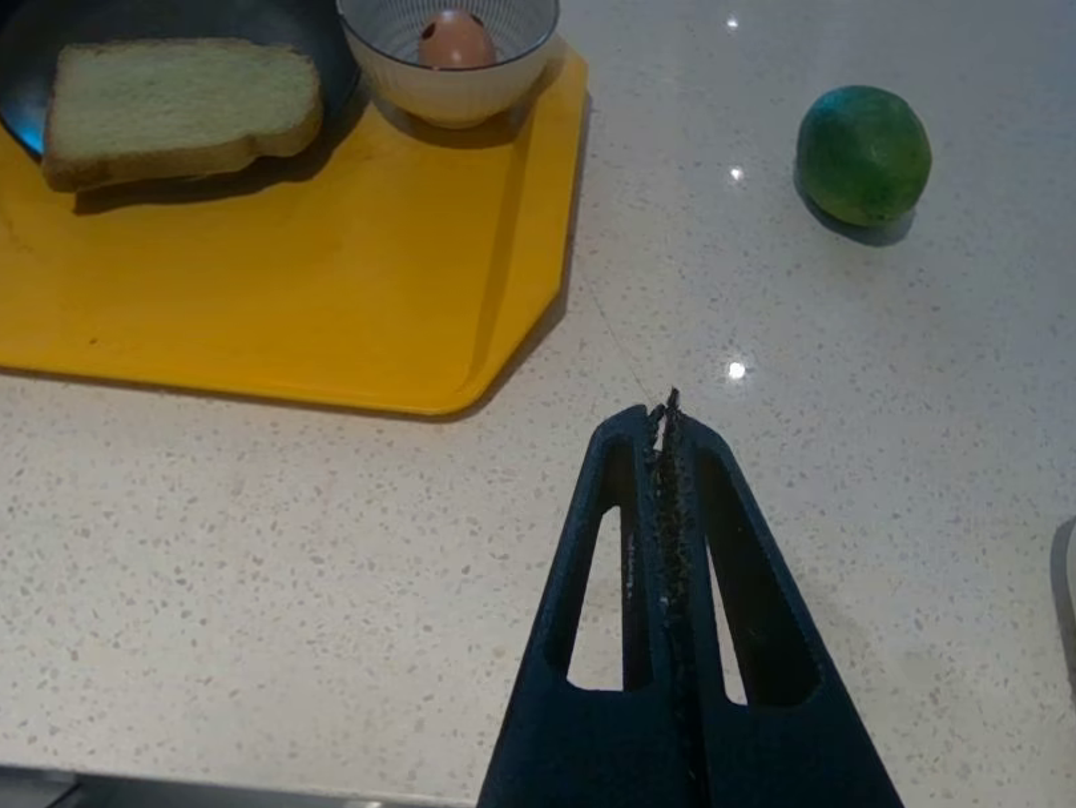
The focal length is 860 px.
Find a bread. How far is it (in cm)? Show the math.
Location: (169, 108)
Endpoints: (48, 120), (321, 98)
Apparent span = √((321 − 48)² + (120 − 98)²) = 274 px
Actual span ≈ 13.2 cm
Depth = focal length × actual span ÷ apparent span = 860 × 13.2 ÷ 274 = 41.4 cm
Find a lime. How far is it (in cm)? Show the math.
Location: (866, 157)
Endpoints: (864, 87), (864, 225)
Apparent span = 225 − 87 = 138 px
Actual span ≈ 6.9 cm
Depth = focal length × actual span ÷ apparent span = 860 × 6.9 ÷ 138 = 43.0 cm
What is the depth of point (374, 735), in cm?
33.3
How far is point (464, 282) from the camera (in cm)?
44.0
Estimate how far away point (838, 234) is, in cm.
46.9
